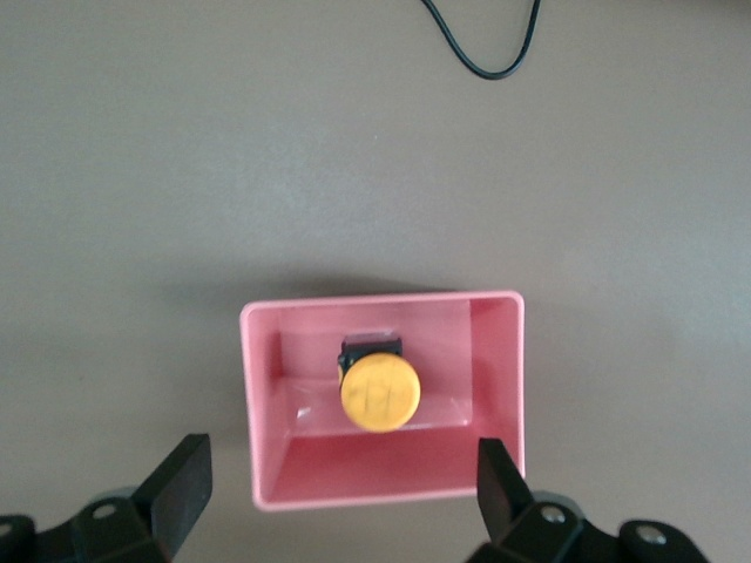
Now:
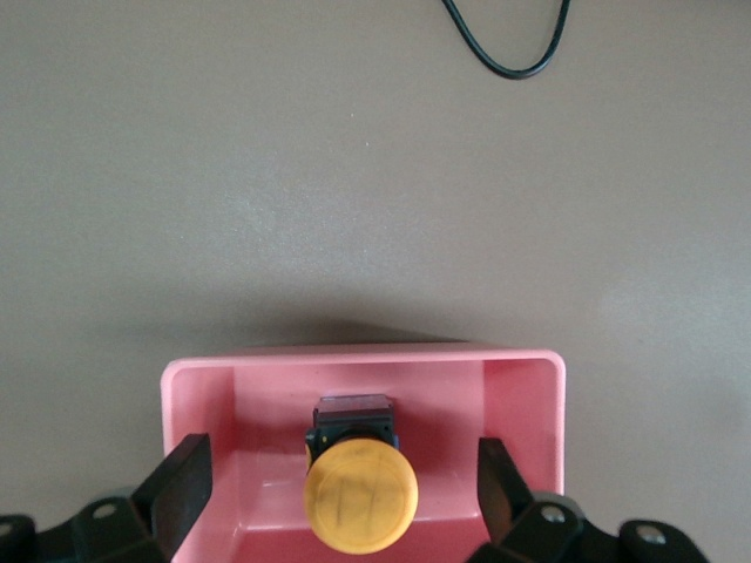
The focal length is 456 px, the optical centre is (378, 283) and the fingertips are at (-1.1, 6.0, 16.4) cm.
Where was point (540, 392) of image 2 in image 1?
[508, 323]
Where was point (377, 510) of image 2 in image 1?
[392, 401]
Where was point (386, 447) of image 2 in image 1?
[397, 358]
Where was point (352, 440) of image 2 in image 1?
[373, 354]
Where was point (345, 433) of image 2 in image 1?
[367, 353]
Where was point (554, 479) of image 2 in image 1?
[517, 385]
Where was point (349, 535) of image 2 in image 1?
[373, 418]
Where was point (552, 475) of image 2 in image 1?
[516, 383]
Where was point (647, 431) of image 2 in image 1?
[599, 357]
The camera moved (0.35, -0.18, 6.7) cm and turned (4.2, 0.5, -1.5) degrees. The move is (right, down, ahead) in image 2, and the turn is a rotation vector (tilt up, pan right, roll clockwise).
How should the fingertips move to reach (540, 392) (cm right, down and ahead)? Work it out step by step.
Same point in image 1: (508, 323)
Lens distortion: small
Corrected for the turn = (508, 323) rotated by (-4.2, -0.5, 1.5) degrees = (503, 360)
Shift in x = 503 - 540 = -37 px
Pixels from centre = 503 - 378 = 125 px
Depth = (focal length · move right - pixels from centre · move ahead) / shift = (456 · 0.35 - 125 · 6.7) / (-37) = (159.6 - 837.5) / (-37) = -677.9 / (-37) = 18.3 cm
Right of the camera = (x - centre x) · depth / focal length = (540 - 378) · 18.3 / 456 = 6.5 cm
Down from the camera = (y - centre y) · depth / focal length = (392 - 283) · 18.3 / 456 = 4.4 cm
Offset = (right, down, depth) - fingertips = (6.5, 4.4, 18.3) - (-1.1, 6.0, 16.4) = (7.6, -1.6, 1.9) cm
Between the fingers? no
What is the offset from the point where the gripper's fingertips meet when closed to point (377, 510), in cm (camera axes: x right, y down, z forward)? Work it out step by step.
Same point in image 1: (392, 401)
Lens distortion: small
Corrected for the turn = (392, 401) rotated by (-4.2, -0.5, 1.5) degrees = (385, 438)
Shift in y = 438 - 510 = -72 px
Pixels from centre = 438 - 283 = 155 px
Depth = (focal length · move down - pixels from centre · move ahead) / shift = (456 · (-0.18) - 155 · 6.7) / (-72) = (-82.08 - 1038.5) / (-72) = -1120.58 / (-72) = 15.6 cm
Right of the camera = (x - centre x) · depth / focal length = (377 - 378) · 15.6 / 456 = 0.0 cm
Down from the camera = (y - centre y) · depth / focal length = (510 - 283) · 15.6 / 456 = 7.8 cm
Offset = (right, down, depth) - fingertips = (0.0, 7.8, 15.6) - (-1.1, 6.0, 16.4) = (1.1, 1.8, -0.8) cm
Between the fingers? maybe
